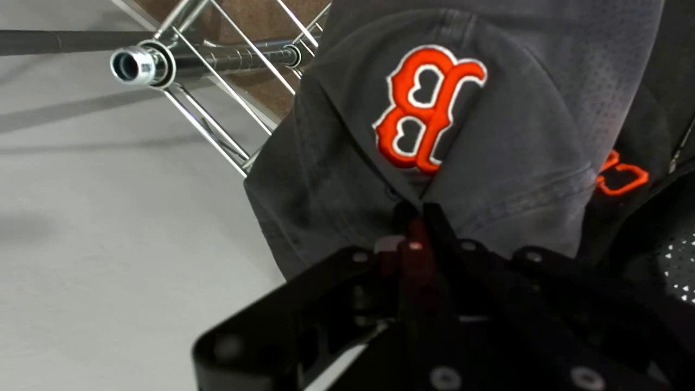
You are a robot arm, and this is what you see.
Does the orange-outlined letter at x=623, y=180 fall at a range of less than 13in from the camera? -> Yes.
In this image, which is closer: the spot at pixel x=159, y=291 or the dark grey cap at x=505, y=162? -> dark grey cap at x=505, y=162
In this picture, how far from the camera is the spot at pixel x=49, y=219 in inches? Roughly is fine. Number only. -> 20
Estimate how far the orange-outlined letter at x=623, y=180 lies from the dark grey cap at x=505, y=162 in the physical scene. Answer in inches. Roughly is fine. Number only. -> 3
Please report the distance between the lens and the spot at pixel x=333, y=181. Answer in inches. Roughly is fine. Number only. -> 7
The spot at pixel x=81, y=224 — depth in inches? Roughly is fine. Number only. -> 21
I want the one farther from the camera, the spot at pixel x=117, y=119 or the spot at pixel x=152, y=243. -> spot at pixel x=117, y=119
